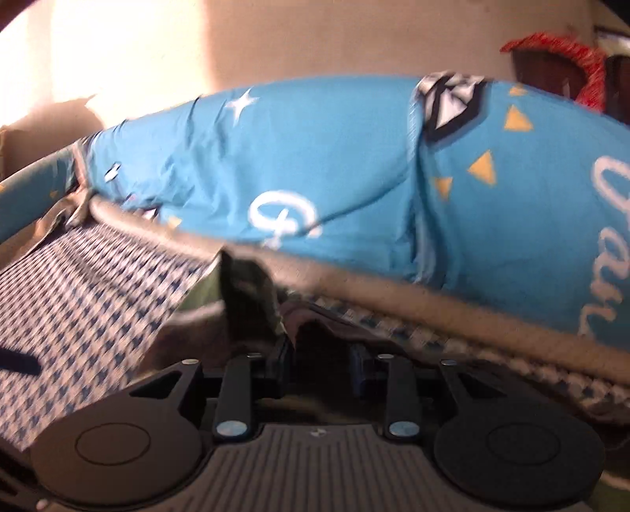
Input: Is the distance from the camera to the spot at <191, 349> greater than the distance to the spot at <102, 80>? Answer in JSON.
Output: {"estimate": false}
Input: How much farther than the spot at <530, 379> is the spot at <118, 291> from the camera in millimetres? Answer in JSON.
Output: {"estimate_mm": 111}
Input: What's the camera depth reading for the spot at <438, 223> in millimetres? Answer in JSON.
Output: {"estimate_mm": 193}
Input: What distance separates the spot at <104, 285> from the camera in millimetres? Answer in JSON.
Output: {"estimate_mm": 260}
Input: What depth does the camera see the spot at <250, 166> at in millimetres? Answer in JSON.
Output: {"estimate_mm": 265}
